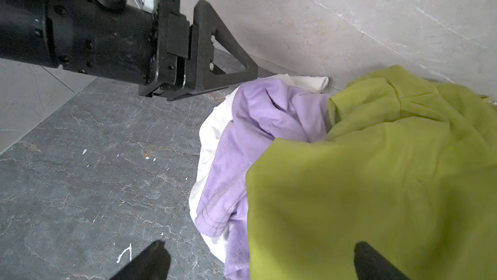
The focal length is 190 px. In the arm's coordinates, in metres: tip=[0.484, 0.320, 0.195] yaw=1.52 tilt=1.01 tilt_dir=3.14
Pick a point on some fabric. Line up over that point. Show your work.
Fabric: pixel (421, 178)
Where the gripper would land: (265, 255)
Offset right in the picture ≈ 0.156 m
Offset up in the picture ≈ 0.060 m
Picture right, in the arm's axes = (cos(yaw), sin(yaw)) = (cos(1.52), sin(1.52)) = (0.051, 0.999)
Picture up, in the arm's axes = (-sin(yaw), cos(yaw)) = (-0.999, 0.051)
Move = offset right * picture right + offset up * picture up = 0.156 * (0.051, 0.999) + 0.060 * (-0.999, 0.051) = (-0.052, 0.159) m
New position = tip + move = (0.484, 0.320) + (-0.052, 0.159) = (0.432, 0.479) m
Distance to move = sqrt((-0.052)^2 + 0.159^2) = 0.167 m
Lined up to begin with (within 0.02 m)? 0.167 >= 0.02, so no
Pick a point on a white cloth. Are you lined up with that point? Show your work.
White cloth: pixel (313, 84)
Where the gripper would land: (265, 255)
Offset right in the picture ≈ 0.087 m
Offset up in the picture ≈ 0.249 m
Picture right, in the arm's axes = (cos(yaw), sin(yaw)) = (cos(1.52), sin(1.52)) = (0.051, 0.999)
Picture up, in the arm's axes = (-sin(yaw), cos(yaw)) = (-0.999, 0.051)
Move = offset right * picture right + offset up * picture up = 0.087 * (0.051, 0.999) + 0.249 * (-0.999, 0.051) = (-0.244, 0.100) m
New position = tip + move = (0.484, 0.320) + (-0.244, 0.100) = (0.240, 0.420) m
Distance to move = sqrt((-0.244)^2 + 0.100^2) = 0.264 m
Lined up (within 0.02 m)? 0.264 >= 0.02, so no
